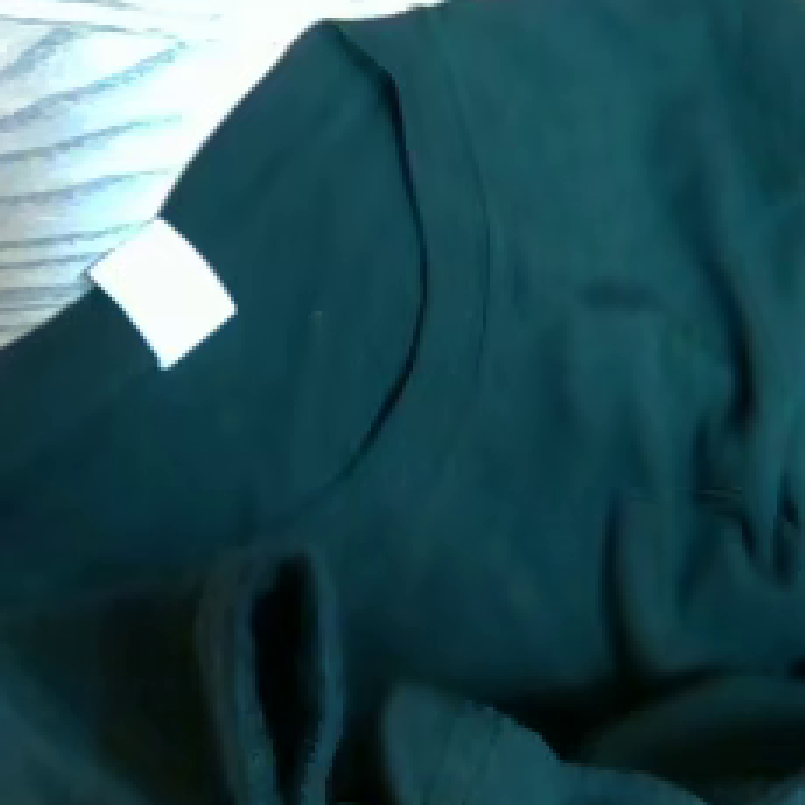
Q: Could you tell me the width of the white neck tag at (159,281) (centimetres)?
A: 3.4
